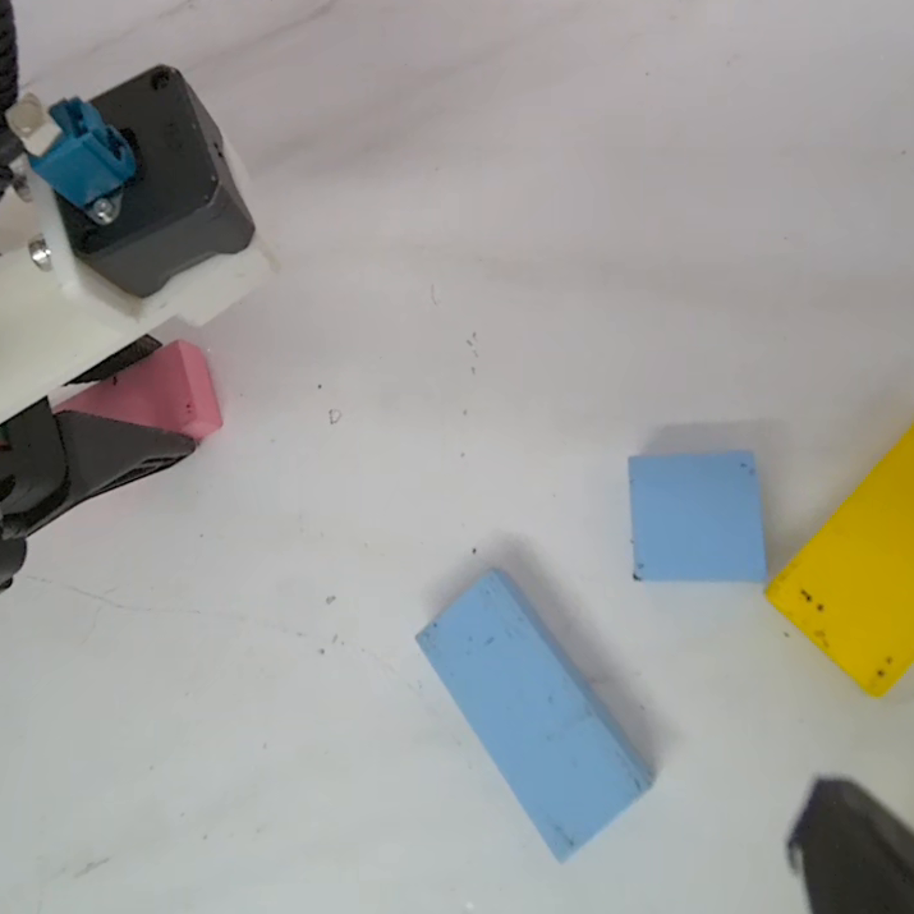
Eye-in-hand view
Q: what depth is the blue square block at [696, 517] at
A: 21.3 cm
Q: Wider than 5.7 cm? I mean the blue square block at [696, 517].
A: no
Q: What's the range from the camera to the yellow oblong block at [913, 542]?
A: 19.4 cm
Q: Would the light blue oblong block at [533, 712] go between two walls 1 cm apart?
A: no
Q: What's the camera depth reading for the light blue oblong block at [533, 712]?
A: 21.5 cm
